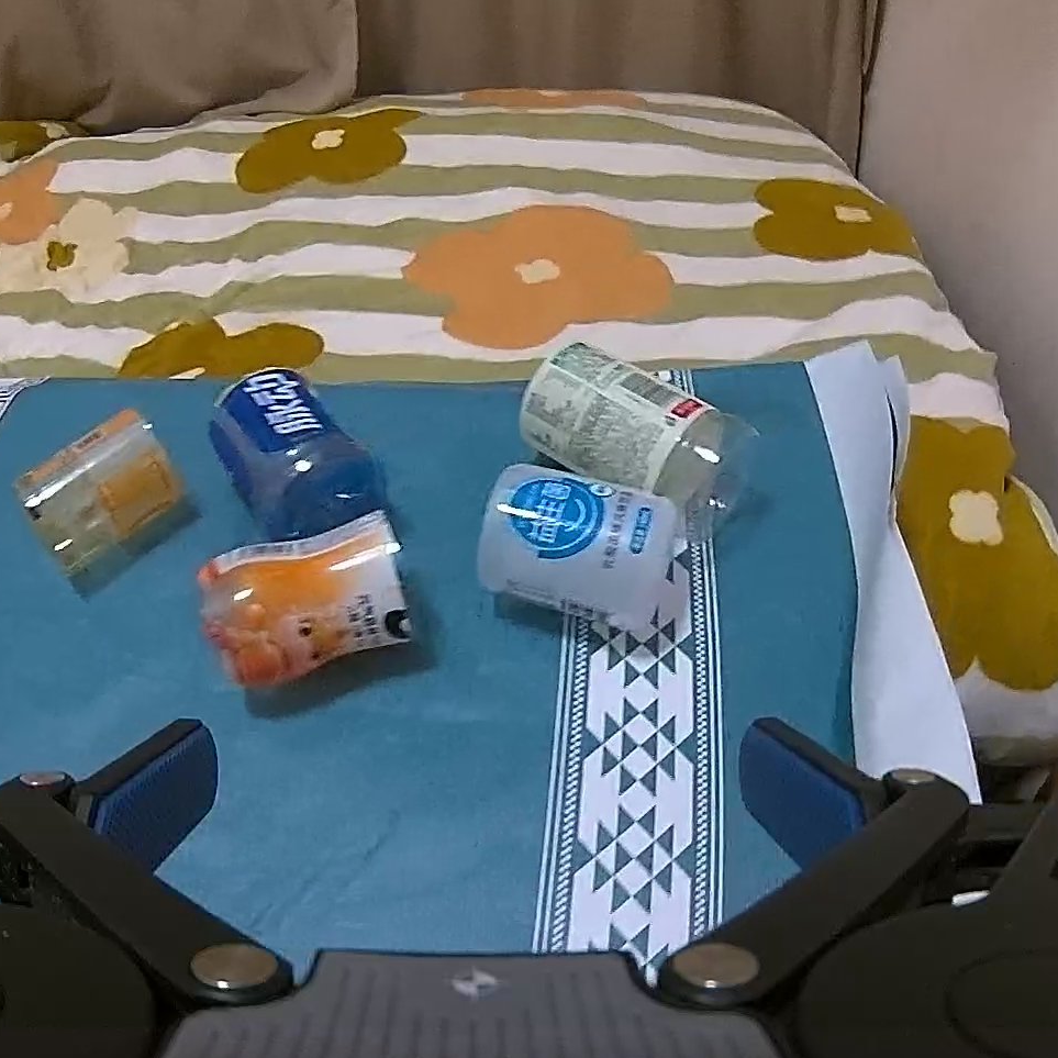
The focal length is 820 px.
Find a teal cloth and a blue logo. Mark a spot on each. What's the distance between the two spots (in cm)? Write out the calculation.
Teal cloth: at (382, 798), depth ≈ 32.2 cm
Blue logo: at (559, 515), depth ≈ 33.4 cm
Gap across the image ≈ 13.6 cm
Depth gap = 33.4 − 32.2 = 1.2 cm
Distance = √(gap across the image² + depth gap²) = √(13.6² + 1.2²) = 13.7 cm
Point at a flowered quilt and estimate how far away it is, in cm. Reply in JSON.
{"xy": [419, 237], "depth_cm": 93.2}
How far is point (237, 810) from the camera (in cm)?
32.1
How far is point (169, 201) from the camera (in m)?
1.072
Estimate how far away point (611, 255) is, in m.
0.881
